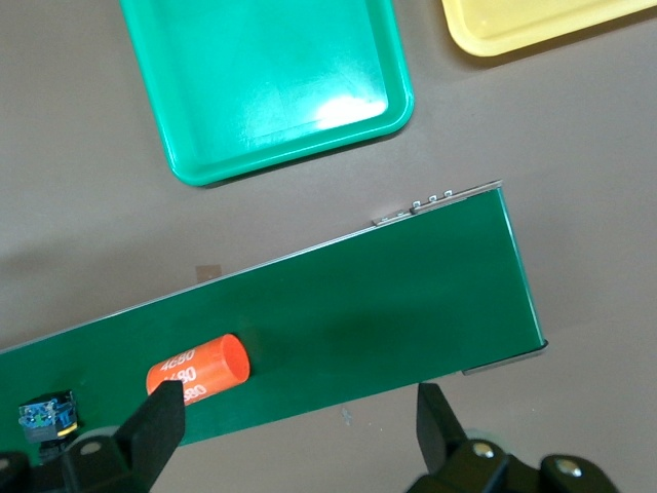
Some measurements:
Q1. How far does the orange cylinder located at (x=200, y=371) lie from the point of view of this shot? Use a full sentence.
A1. The orange cylinder located at (x=200, y=371) has a depth from the camera of 35.3 cm.

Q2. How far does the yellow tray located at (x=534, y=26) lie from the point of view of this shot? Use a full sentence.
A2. The yellow tray located at (x=534, y=26) has a depth from the camera of 36.4 cm.

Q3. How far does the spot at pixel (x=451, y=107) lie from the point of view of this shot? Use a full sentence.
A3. The spot at pixel (x=451, y=107) has a depth from the camera of 39.5 cm.

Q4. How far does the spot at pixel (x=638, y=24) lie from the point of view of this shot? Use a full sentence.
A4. The spot at pixel (x=638, y=24) has a depth from the camera of 36.8 cm.

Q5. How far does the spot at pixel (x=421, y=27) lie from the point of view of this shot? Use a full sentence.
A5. The spot at pixel (x=421, y=27) has a depth from the camera of 38.5 cm.

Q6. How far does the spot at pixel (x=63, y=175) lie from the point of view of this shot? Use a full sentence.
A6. The spot at pixel (x=63, y=175) has a depth from the camera of 44.3 cm.

